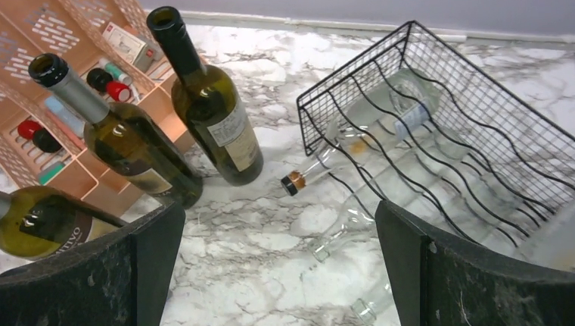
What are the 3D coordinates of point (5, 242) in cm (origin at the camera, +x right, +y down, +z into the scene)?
(-26.4, 7.5, 30.8)

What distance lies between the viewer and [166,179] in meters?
0.423

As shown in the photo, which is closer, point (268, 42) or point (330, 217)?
point (330, 217)

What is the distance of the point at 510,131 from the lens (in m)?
0.508

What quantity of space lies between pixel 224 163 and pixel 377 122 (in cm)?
22.0

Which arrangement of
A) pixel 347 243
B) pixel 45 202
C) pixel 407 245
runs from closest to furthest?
1. pixel 407 245
2. pixel 45 202
3. pixel 347 243

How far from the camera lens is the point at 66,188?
488 mm

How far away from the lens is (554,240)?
284 mm

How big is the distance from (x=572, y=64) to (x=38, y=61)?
2.463 ft

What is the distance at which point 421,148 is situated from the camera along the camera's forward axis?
0.497m

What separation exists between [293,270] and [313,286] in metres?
0.035

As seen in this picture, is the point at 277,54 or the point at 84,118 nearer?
the point at 84,118

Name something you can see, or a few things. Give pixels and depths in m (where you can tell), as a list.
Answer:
- marble (272, 248): 0.475 m
- cork (297, 182): 0.444 m
- rack (335, 89)

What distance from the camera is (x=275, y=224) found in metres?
0.490

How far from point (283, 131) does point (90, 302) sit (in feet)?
1.602

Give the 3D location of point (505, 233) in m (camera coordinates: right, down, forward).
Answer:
(0.298, 0.095, 0.438)

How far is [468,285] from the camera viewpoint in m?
0.073

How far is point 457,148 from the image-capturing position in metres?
0.499
